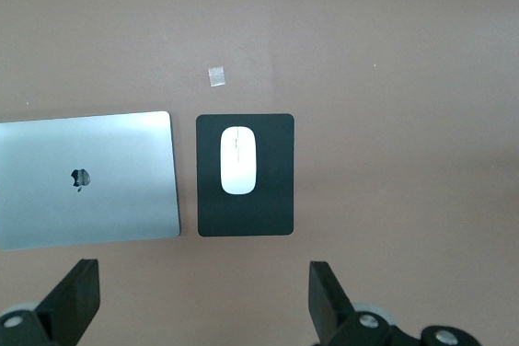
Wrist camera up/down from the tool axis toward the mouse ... Up
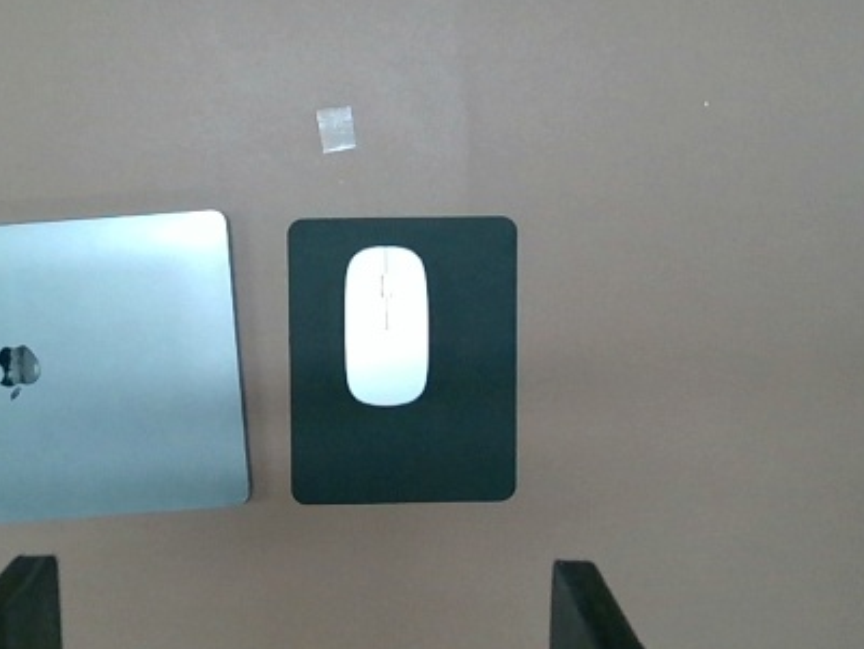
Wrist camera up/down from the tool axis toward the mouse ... Up
